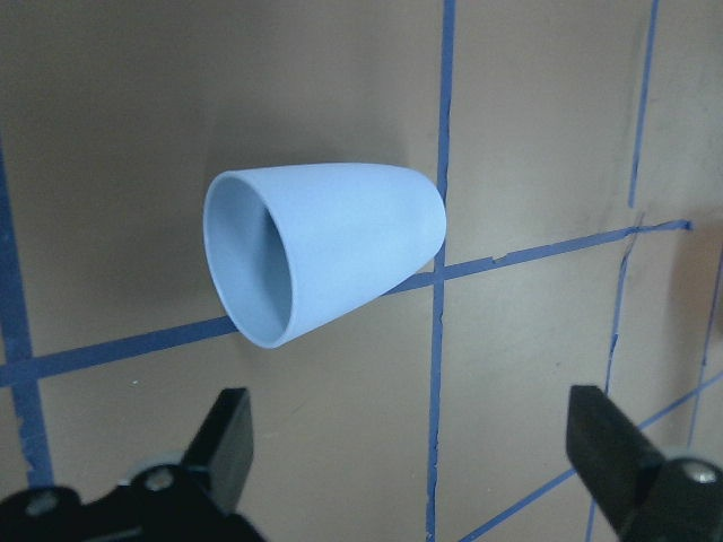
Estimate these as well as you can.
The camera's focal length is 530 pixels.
Q1. How far is the surface at (269, 52) from where the picture was taken? Use mm.
A1. 256 mm from the camera.

Q2. The surface at (665, 28) — depth? Use mm.
A2. Close to 464 mm.

Q3. is the surface at (214, 299) closer than 100 mm to the camera
Answer yes or no.
A3. No

Q4. Along the viewing direction, how far away is the surface at (539, 86)? Use mm.
A4. The camera is 380 mm from the surface at (539, 86).

